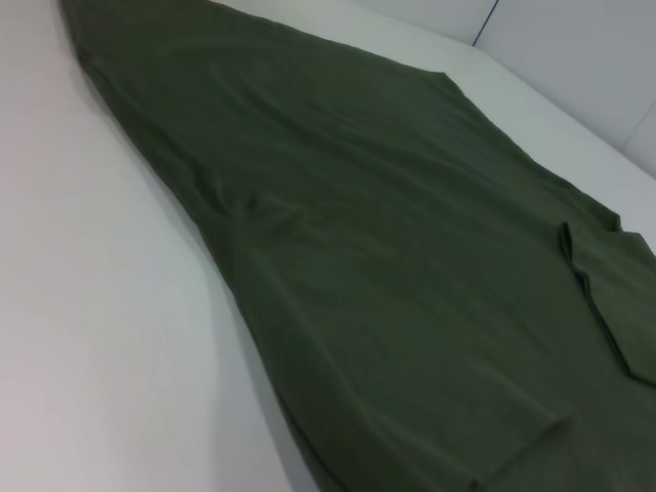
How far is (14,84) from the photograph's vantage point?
14.62 inches

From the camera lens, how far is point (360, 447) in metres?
0.249

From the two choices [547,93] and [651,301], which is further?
[547,93]

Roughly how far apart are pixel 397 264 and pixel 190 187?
134mm

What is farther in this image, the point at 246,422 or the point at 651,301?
the point at 651,301

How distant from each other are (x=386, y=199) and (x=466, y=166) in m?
0.171

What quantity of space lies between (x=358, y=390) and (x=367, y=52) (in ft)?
2.019

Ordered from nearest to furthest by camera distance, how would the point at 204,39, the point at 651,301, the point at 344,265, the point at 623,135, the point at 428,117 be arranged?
the point at 344,265
the point at 651,301
the point at 204,39
the point at 428,117
the point at 623,135

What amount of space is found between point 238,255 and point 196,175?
0.205ft

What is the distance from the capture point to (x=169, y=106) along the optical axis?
1.414 feet

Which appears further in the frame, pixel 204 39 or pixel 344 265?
pixel 204 39

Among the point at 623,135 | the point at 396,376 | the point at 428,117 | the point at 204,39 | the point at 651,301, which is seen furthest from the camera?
the point at 623,135

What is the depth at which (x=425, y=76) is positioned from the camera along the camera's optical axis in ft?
2.712

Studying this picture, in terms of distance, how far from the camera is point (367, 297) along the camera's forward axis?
0.342 metres

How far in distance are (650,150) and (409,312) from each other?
79.3 centimetres

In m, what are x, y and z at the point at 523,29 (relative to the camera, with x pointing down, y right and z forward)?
(-0.404, 0.369, 1.150)

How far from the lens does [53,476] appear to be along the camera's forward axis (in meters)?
0.191

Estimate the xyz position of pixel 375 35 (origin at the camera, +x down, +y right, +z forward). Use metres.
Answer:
(-0.315, 0.080, 0.919)

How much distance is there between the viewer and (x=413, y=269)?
0.390 m

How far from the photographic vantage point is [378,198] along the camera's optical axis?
45.6 cm

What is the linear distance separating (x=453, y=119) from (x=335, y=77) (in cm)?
15.4

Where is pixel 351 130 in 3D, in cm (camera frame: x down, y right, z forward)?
(-10.5, 2.6, 54.6)

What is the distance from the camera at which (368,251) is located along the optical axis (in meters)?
0.384
